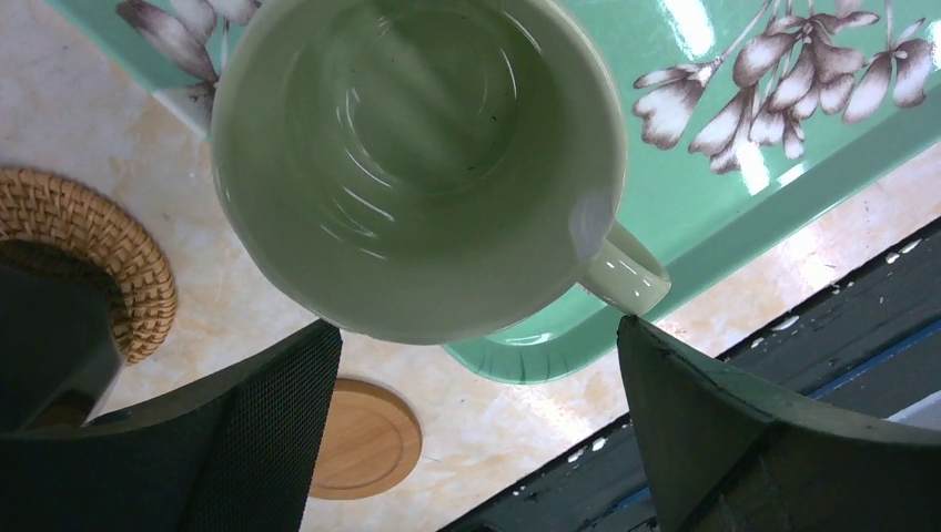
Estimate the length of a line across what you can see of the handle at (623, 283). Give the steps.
Actual size ≈ 1.8 cm
Opposite edges: (610, 304), (646, 249)
Size in the image = √((646 − 610)² + (304 − 249)²) = 66 px
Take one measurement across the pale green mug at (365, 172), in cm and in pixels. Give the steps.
Actual size ≈ 8.5 cm
Opposite edges: (216, 172), (624, 172)
Size in the image = 624 − 216 = 408 px
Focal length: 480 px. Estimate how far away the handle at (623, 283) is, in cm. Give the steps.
Depth = focal length × actual size / size in the image = 480 × 1.8 / 66 = 13.1 cm
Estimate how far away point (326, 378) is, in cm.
13.4
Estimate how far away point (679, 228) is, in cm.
21.8
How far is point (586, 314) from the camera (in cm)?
23.7
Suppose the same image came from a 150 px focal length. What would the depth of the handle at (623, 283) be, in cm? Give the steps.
Depth = focal length × actual size / size in the image = 150 × 1.8 / 66 = 4.1 cm
